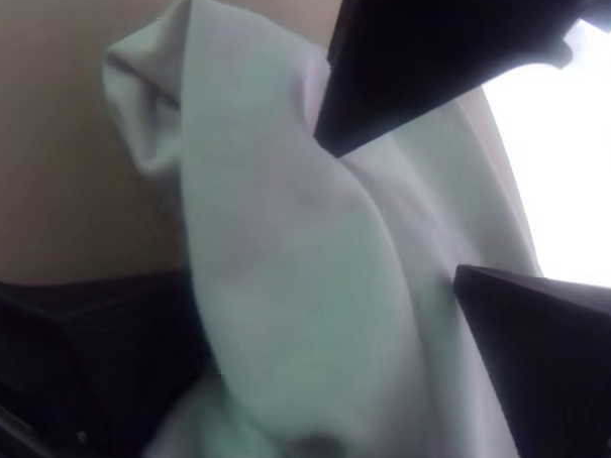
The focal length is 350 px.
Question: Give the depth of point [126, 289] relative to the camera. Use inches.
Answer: 2.6

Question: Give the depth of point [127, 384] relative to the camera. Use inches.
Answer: 2.4

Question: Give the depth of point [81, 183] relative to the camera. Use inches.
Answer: 3.2

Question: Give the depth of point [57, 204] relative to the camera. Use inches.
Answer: 3.0

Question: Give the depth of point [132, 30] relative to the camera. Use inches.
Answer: 3.5

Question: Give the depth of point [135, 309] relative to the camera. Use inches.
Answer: 2.5

